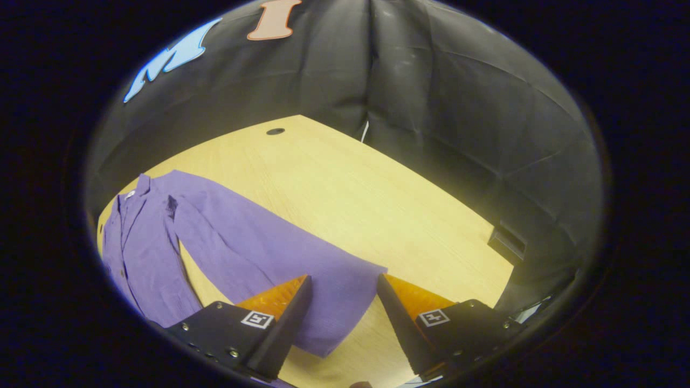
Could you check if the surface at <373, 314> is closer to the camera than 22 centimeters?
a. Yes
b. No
a
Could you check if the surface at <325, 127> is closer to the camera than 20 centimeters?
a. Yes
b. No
b
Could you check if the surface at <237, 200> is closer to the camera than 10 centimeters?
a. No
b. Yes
a
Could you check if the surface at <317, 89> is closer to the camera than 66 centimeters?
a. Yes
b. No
a
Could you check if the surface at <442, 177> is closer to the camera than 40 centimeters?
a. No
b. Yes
a
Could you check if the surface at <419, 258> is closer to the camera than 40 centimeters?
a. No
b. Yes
b
